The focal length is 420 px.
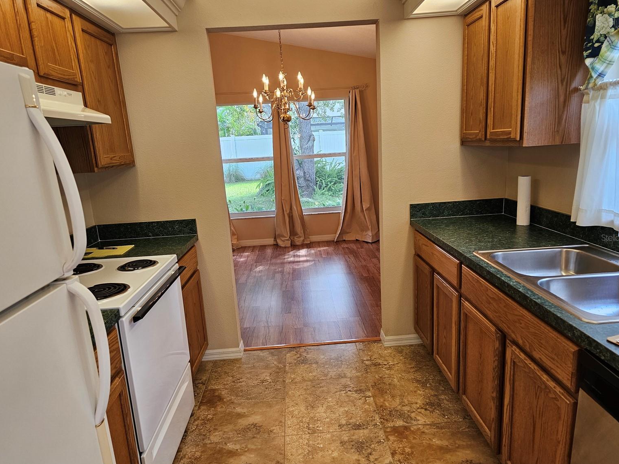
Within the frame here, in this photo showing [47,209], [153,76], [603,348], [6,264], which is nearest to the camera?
[6,264]

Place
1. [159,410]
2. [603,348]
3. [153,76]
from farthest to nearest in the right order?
[153,76]
[159,410]
[603,348]

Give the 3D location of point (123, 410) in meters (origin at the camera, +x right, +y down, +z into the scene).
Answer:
(-0.70, 0.67, 1.60)

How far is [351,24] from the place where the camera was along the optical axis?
2.73m

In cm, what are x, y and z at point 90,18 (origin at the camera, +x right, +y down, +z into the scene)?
(-118, -115, 232)

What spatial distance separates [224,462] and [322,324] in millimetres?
1629

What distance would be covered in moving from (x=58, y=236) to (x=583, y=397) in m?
1.48

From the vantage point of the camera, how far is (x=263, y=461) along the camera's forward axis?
2.08 meters

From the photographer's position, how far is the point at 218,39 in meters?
5.94

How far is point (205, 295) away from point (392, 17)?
2.23 metres

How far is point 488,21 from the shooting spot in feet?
7.75

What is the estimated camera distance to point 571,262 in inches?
78.7

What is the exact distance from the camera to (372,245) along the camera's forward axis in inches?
247

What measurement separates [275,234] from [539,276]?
5.09 m

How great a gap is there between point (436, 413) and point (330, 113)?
16.3ft

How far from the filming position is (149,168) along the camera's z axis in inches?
112

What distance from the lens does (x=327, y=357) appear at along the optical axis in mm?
3015

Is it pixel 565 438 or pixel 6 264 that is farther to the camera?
pixel 565 438

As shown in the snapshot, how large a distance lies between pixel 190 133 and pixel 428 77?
160 centimetres

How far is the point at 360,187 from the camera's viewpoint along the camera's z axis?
6.41m

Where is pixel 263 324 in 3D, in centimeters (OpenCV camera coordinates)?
(-40, 80, 369)

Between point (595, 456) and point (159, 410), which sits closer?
point (595, 456)

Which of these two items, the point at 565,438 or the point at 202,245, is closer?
the point at 565,438
